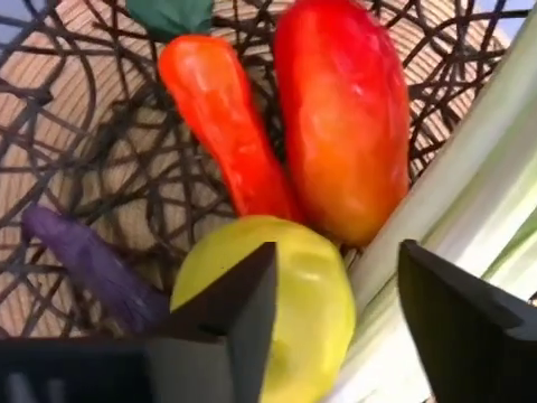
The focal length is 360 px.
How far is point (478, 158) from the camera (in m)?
0.125
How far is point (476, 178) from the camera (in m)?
0.125
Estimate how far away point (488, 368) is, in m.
0.062
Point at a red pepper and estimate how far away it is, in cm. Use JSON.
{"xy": [203, 73], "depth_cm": 15.7}
